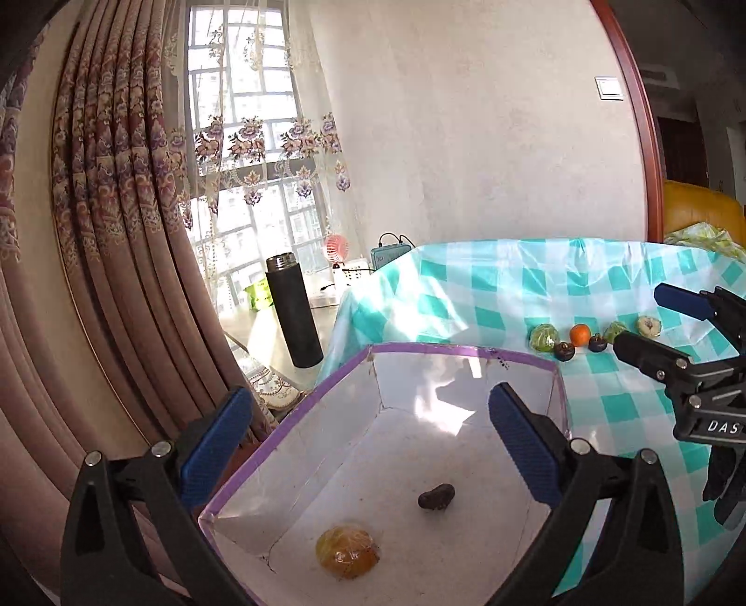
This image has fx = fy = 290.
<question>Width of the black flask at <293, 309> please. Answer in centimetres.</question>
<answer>Around 6 centimetres, I'd say.</answer>
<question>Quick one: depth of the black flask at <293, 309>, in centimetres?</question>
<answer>Close to 50 centimetres.</answer>
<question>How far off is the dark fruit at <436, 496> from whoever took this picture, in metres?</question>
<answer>Around 0.24 metres.</answer>
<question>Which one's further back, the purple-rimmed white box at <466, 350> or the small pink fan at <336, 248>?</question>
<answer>The small pink fan is further.</answer>
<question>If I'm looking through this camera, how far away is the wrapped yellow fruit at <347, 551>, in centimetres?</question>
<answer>20 centimetres or so.</answer>
